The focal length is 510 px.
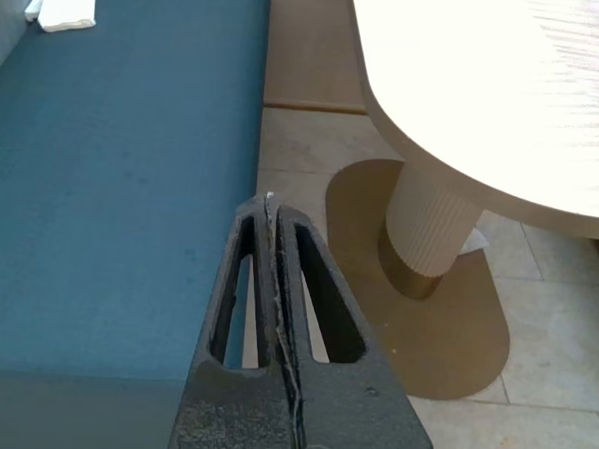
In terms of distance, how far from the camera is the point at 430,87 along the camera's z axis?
1.515ft

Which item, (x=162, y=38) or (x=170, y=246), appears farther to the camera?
(x=162, y=38)

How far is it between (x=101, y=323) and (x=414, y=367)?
0.761 meters

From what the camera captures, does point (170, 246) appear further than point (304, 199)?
No

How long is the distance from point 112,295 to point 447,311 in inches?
33.99

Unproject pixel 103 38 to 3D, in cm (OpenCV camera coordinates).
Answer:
(-41.5, -39.6, 104.0)

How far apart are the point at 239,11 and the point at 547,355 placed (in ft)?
3.483

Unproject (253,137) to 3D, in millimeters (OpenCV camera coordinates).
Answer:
(-84, -155, 902)

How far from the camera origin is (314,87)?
1.768 meters

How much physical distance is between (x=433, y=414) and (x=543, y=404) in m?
0.242

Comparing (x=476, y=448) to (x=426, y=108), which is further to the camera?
(x=476, y=448)

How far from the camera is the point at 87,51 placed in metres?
1.001

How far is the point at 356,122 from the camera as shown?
70.21 inches

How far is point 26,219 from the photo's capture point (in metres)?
0.683

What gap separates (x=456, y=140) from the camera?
1.348 ft

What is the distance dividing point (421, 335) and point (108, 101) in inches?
32.94

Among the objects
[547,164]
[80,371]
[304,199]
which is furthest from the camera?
[304,199]

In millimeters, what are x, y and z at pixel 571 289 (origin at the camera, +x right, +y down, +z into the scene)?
(676, 164, 1402)

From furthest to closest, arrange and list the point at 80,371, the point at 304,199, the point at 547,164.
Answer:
the point at 304,199 > the point at 80,371 > the point at 547,164

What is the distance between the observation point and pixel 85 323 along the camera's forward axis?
1.929ft

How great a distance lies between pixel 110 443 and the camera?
0.722m

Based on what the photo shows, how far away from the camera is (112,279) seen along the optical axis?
63.5 cm

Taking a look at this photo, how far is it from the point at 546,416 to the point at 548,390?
66 millimetres
